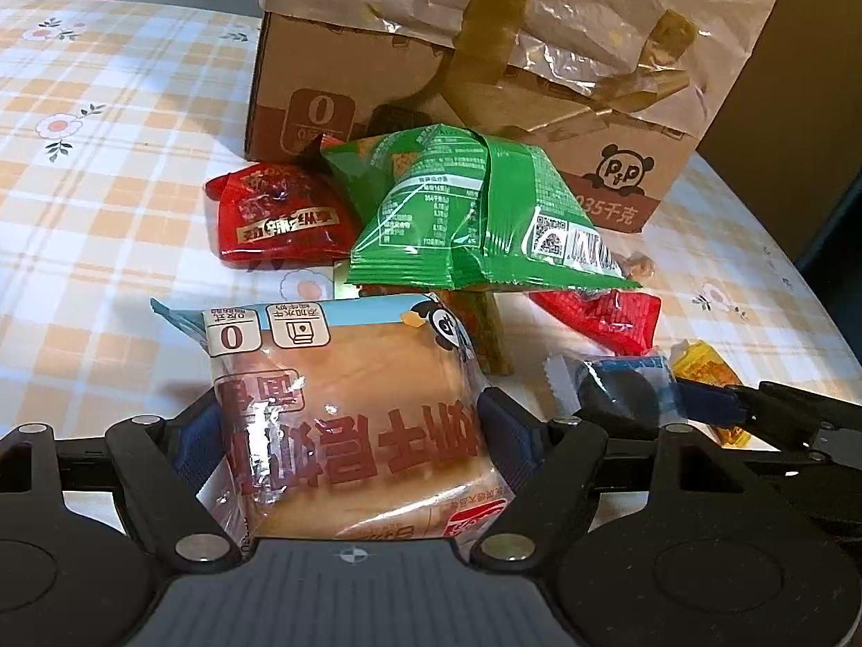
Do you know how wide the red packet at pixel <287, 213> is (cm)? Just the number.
6.7
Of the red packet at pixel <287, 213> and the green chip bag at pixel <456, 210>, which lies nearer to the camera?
green chip bag
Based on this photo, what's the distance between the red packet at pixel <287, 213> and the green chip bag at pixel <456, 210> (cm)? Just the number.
9.1
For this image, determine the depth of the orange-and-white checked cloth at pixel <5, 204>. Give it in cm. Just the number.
22.1
